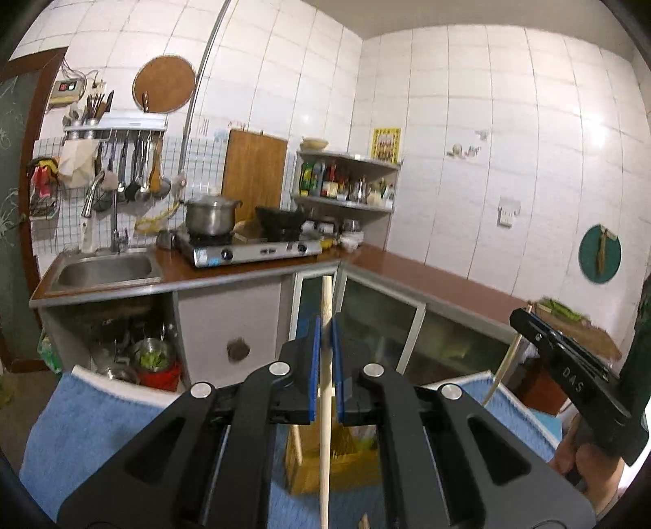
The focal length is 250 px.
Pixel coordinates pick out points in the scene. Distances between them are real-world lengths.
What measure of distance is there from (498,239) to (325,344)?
1.587 m

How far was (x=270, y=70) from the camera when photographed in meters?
1.294

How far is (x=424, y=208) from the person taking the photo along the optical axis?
5.318 ft

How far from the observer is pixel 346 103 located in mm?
1854

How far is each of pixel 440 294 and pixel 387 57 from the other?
1.959 metres

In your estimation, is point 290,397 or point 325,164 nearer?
point 290,397

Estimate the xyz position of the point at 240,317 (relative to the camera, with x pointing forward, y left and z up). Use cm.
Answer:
(112.9, 40.4, -27.4)

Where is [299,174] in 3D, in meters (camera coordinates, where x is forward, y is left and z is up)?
(1.754, 0.189, 0.619)

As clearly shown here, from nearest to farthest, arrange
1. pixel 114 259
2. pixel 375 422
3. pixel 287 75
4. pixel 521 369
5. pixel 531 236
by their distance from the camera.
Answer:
pixel 375 422, pixel 114 259, pixel 521 369, pixel 531 236, pixel 287 75

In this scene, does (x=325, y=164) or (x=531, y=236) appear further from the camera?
(x=325, y=164)

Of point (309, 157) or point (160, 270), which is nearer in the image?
point (160, 270)

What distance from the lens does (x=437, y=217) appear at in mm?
1559

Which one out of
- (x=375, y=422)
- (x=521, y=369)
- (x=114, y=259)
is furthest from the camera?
(x=521, y=369)

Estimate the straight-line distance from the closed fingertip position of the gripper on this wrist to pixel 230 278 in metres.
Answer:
0.898

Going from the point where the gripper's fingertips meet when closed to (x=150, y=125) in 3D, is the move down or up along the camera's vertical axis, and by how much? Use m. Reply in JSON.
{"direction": "up", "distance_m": 0.699}

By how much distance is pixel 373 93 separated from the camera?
5.769ft

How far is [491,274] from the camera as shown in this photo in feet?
4.356

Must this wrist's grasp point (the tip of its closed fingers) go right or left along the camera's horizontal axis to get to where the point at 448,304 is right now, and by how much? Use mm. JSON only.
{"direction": "right", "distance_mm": 540}

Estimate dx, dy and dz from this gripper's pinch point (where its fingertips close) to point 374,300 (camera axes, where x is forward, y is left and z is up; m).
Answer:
(1.184, -0.261, -0.183)

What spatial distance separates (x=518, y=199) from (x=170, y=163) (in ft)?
6.566

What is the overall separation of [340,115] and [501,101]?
1.286m

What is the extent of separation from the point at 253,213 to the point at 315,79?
1.139m

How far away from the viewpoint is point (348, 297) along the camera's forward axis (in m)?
1.437

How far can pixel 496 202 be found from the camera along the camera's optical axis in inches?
49.60

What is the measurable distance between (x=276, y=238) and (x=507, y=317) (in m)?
1.215

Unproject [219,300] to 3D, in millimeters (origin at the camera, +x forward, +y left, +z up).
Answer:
(1019, 458, -175)

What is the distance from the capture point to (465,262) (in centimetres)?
145.2
